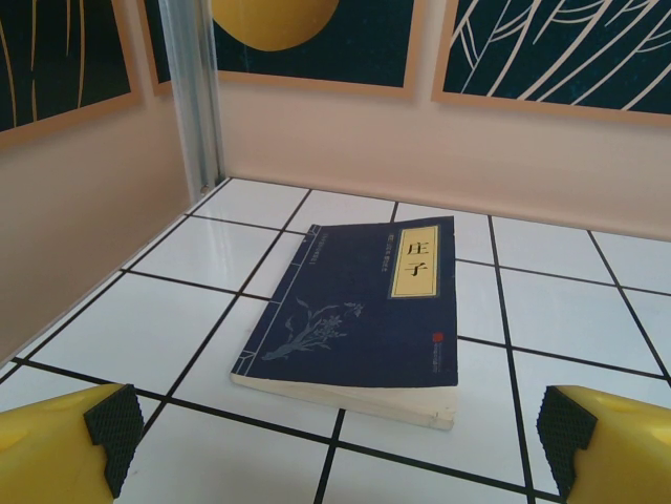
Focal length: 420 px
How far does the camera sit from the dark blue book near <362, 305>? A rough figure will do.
28 cm
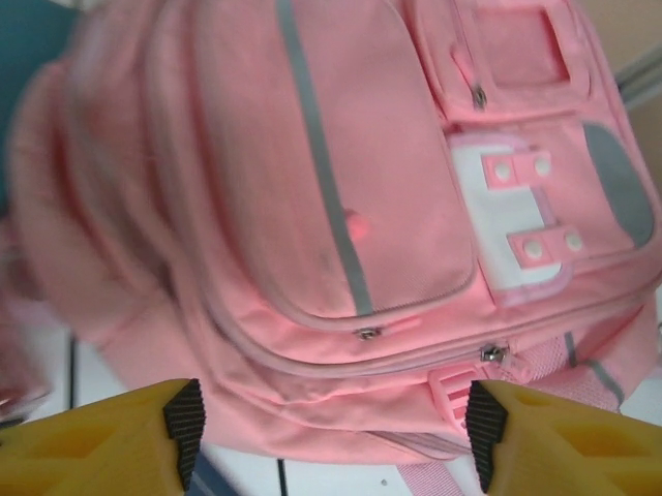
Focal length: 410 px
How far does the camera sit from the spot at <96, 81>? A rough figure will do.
19 cm
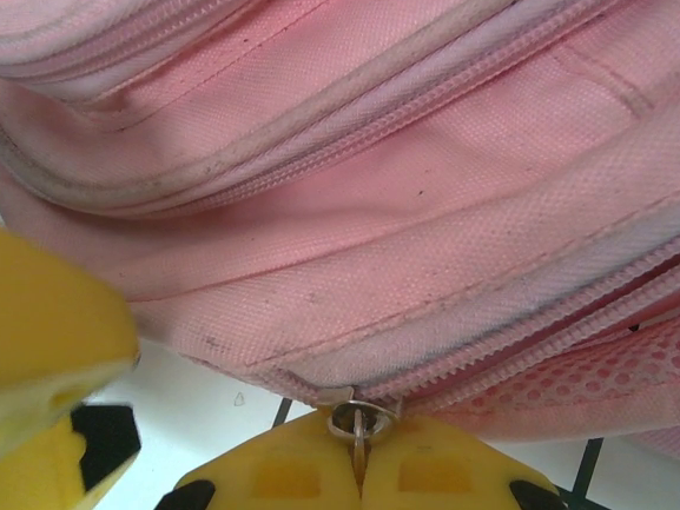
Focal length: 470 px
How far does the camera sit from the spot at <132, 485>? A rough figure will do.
18 cm
